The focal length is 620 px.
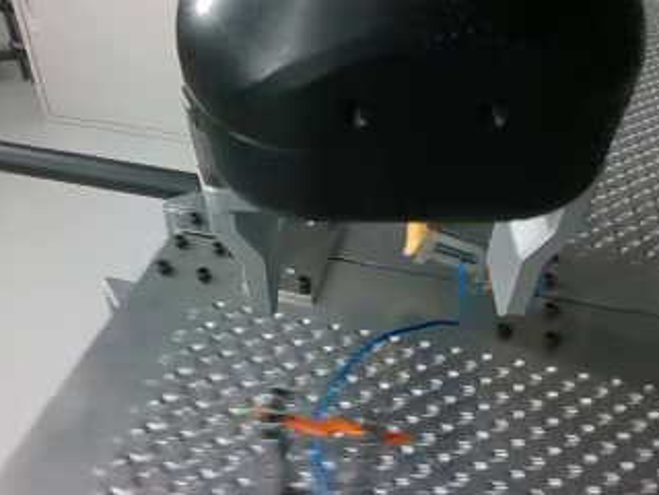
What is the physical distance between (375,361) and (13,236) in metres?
1.52

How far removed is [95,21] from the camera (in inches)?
68.25

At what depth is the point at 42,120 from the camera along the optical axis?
1987 mm

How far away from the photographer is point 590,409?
14.46 inches

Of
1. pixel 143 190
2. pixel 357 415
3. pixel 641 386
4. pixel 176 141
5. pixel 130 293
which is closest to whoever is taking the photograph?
pixel 357 415

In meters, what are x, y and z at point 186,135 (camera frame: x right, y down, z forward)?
(-0.429, -0.337, 1.902)

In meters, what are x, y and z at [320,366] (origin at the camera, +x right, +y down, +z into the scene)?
(-0.006, 0.073, 0.384)

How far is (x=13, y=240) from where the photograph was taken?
162.9cm

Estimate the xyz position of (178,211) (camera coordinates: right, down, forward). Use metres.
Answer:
(-0.129, -0.031, 0.539)

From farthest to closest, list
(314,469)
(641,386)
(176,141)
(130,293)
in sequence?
(176,141), (130,293), (641,386), (314,469)

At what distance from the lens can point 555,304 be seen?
0.43 m

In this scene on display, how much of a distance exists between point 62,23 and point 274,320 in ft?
5.42

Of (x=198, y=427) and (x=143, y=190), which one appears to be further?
(x=143, y=190)

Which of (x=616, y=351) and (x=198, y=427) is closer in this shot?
(x=198, y=427)

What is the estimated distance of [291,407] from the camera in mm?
359

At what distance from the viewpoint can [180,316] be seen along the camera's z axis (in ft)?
1.35

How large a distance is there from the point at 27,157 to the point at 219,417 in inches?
15.43

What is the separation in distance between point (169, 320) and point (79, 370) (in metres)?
0.06

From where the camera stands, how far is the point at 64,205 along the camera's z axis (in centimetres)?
174.6

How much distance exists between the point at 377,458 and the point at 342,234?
0.20 metres

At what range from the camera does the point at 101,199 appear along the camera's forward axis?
177.3cm

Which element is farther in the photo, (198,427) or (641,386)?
(641,386)

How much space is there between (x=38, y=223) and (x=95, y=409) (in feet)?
4.87
